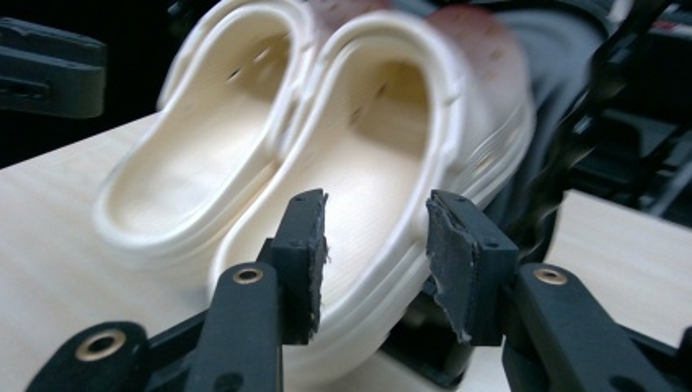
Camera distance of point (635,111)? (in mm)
I'd say 1347 mm.
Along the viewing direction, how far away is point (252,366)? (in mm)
Its depth is about 49 mm.
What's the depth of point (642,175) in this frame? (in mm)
1001 mm.
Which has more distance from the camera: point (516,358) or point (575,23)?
It would be point (575,23).
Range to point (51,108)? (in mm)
Point (51,108) sits about 151 mm away.
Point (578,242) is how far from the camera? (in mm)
Roughly 402 mm.
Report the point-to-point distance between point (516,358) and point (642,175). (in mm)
roughly 1239 mm
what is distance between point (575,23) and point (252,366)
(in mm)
~365 mm
